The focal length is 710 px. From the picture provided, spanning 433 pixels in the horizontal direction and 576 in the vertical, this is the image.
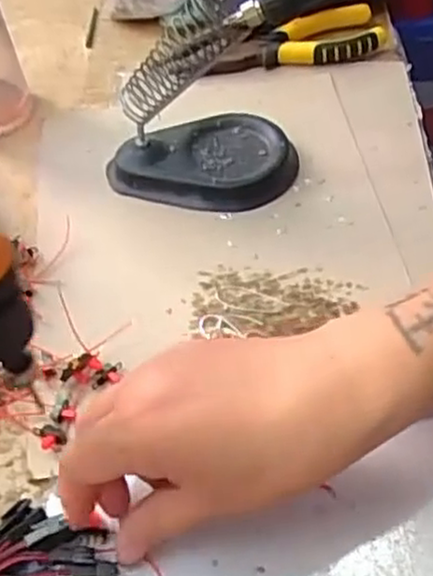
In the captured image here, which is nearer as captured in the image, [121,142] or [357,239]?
[357,239]

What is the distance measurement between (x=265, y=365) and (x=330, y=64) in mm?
321

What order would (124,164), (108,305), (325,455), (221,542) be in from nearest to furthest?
(325,455), (221,542), (108,305), (124,164)

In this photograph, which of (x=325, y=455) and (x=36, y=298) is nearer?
(x=325, y=455)

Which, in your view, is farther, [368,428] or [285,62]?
[285,62]

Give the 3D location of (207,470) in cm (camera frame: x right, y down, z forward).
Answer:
(-0.3, 6.8, 26.5)

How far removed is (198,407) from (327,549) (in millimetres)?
96

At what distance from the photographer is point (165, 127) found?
47.6 cm

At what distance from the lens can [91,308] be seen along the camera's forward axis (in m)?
0.397

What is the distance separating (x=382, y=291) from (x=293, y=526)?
139 mm

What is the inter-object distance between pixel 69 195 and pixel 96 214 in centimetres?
2.5

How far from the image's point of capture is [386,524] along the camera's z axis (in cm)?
30.8

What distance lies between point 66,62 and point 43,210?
0.173 metres

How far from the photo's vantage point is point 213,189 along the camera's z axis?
436 mm

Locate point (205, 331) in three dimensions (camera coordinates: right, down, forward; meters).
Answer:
(-0.006, 0.023, 0.382)

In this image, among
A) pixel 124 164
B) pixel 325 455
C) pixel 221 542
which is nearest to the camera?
pixel 325 455

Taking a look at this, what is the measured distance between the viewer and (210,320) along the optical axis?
38.6 centimetres

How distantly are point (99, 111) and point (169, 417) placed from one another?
0.320 meters

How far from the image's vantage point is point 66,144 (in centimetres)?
50.4

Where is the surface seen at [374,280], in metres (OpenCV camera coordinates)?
(0.087, -0.004, 0.388)

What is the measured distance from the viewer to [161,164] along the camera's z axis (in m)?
0.447

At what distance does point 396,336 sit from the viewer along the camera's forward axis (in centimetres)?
27.4

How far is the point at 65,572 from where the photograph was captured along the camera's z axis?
30.2cm
